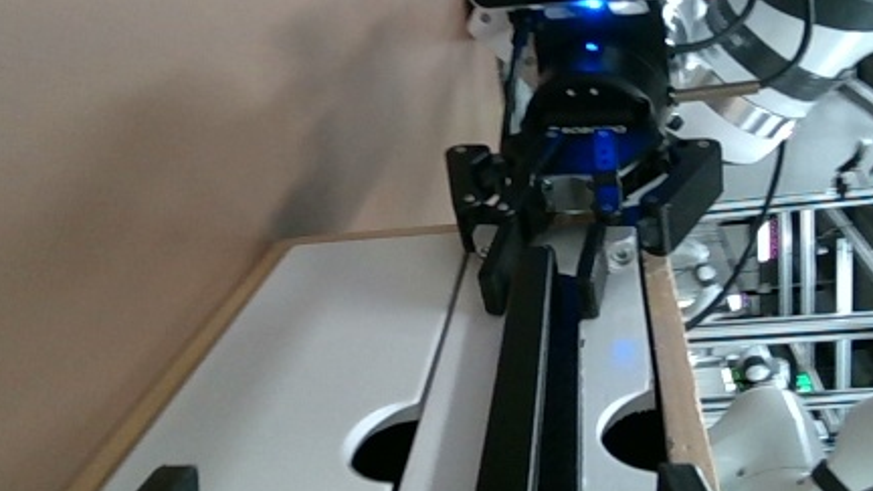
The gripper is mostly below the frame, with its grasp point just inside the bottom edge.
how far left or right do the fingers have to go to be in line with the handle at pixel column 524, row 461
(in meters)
Estimate: 0.022 m right.
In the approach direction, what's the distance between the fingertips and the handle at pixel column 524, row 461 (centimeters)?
Roughly 3.2 cm ahead of the tips.
